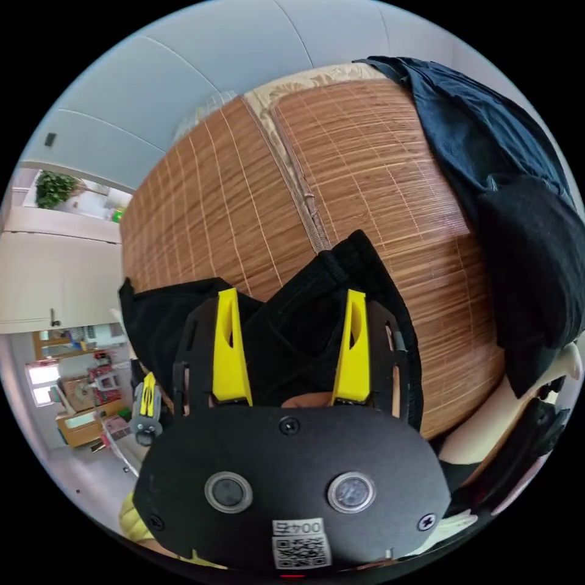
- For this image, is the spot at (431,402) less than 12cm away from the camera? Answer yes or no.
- no
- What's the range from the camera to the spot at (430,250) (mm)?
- approx. 212mm
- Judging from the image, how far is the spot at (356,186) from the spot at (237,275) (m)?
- approx. 0.268m
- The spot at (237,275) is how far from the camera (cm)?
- approx. 31.6cm
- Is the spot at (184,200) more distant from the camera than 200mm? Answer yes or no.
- yes
